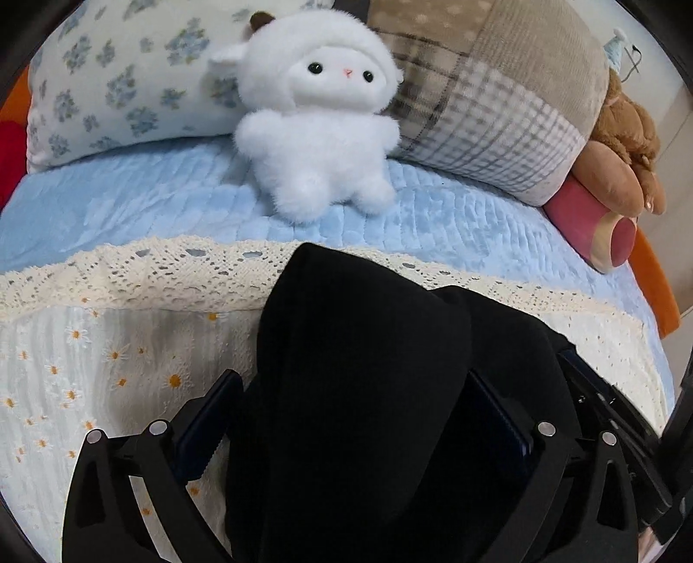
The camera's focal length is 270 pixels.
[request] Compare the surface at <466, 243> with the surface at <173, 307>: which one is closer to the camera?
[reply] The surface at <173, 307>.
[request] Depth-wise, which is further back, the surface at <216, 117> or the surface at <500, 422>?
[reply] The surface at <216, 117>.
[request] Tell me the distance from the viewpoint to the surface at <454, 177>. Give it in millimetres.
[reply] 282 millimetres.
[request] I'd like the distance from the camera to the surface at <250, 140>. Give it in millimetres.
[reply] 140 millimetres.
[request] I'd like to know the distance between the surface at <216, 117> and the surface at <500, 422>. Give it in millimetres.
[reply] 265 millimetres.
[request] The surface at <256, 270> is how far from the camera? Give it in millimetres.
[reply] 130 millimetres.
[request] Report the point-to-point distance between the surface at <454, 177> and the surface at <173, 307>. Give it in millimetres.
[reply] 312 millimetres.
